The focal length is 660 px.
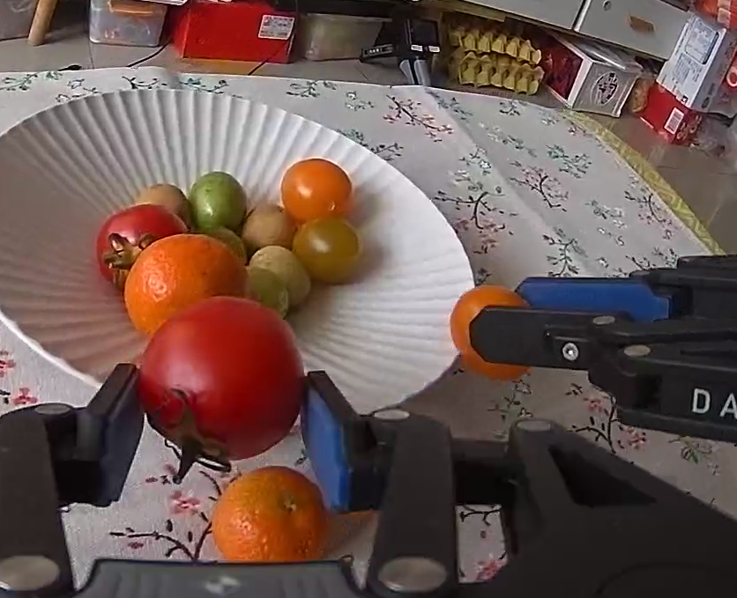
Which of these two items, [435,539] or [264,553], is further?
[264,553]

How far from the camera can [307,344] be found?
252 mm

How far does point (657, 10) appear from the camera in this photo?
1609 mm

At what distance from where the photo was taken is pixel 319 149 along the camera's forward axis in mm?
331

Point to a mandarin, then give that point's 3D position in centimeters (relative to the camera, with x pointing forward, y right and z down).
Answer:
(269, 515), at (18.7, -2.7, 6.5)

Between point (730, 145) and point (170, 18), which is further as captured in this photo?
point (730, 145)

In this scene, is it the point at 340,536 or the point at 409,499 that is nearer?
the point at 409,499

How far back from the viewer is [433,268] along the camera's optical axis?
28.8 centimetres

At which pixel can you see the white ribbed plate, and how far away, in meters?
[30,176], 0.243 meters

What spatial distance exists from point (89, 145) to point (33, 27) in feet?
3.19

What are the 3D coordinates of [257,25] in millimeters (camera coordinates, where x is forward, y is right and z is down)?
(1182, -201, -530)

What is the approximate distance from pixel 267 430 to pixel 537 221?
32.1 centimetres

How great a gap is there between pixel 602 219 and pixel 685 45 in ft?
5.33

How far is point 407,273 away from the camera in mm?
288

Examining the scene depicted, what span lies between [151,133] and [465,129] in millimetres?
256

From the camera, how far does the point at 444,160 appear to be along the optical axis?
44.0cm

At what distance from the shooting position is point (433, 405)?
0.28 metres

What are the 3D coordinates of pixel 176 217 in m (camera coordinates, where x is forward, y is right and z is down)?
(0.245, -0.074, -0.031)

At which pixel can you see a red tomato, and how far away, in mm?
[221, 388], 130 mm

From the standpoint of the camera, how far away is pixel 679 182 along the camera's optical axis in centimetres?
161.4
